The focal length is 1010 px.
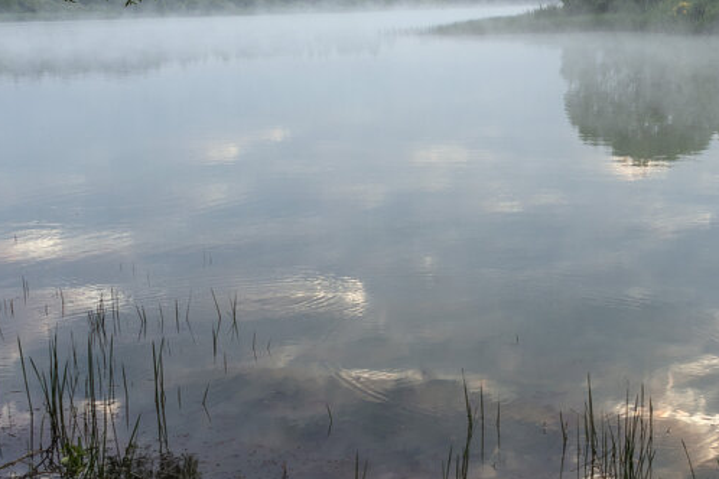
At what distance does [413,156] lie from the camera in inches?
565

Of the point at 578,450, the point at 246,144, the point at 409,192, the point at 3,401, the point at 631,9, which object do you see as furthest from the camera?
the point at 631,9

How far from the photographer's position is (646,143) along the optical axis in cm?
1481

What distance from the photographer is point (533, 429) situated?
5.09 metres

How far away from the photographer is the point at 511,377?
585 centimetres

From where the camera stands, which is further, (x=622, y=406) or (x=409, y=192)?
(x=409, y=192)

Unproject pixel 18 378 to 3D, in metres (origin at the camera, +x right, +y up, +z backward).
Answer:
(-1.99, -0.83, -6.03)

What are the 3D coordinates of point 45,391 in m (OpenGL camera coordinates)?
(-1.57, -0.77, -5.16)

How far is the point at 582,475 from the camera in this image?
4533 mm

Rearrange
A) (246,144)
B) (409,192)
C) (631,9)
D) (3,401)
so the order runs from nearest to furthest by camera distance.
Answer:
(3,401)
(409,192)
(246,144)
(631,9)

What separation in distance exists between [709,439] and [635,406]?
0.51m

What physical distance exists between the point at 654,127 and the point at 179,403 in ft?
40.7

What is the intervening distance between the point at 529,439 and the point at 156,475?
1808 millimetres

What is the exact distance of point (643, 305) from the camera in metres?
7.17

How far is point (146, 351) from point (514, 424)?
101 inches

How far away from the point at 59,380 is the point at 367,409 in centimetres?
177

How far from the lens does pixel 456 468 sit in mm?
4677

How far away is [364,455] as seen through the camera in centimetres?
490

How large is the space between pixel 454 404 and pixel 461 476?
914 millimetres

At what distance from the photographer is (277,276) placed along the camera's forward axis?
27.5 ft

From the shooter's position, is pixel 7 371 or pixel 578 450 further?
pixel 7 371

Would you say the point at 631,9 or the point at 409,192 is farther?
the point at 631,9

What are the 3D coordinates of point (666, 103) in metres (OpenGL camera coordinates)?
(5.87, 2.58, -19.26)
